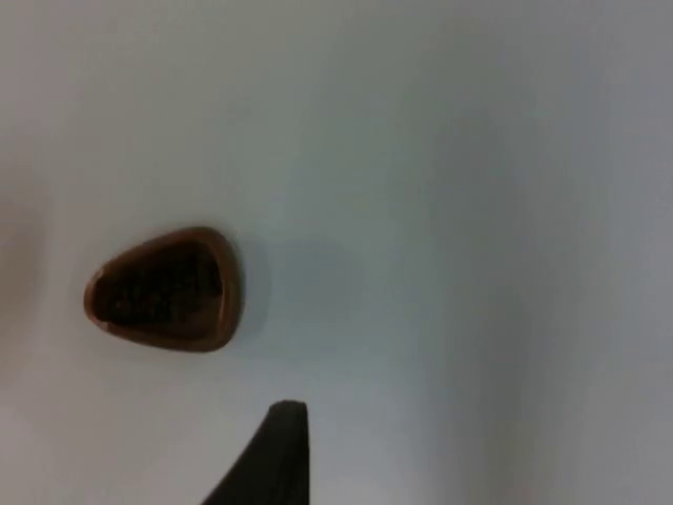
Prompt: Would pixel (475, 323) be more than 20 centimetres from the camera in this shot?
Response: Yes

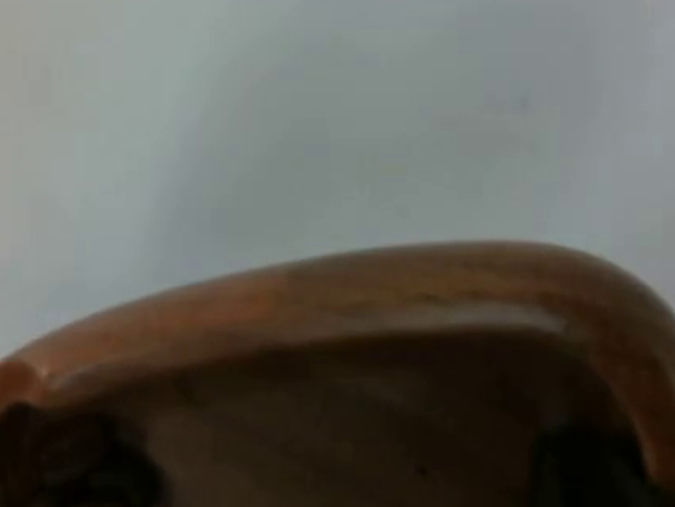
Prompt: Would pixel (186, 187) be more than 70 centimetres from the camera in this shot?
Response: No

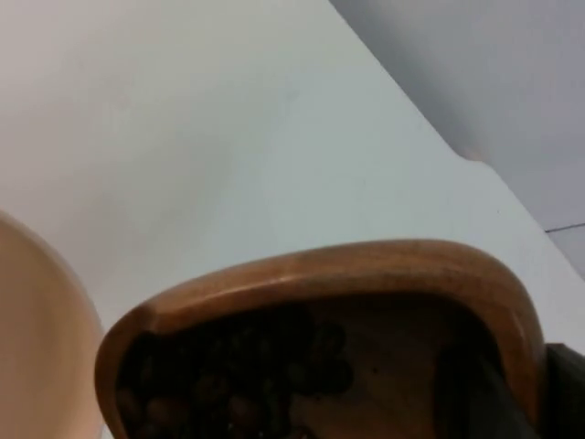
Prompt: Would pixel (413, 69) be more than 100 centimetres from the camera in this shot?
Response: No

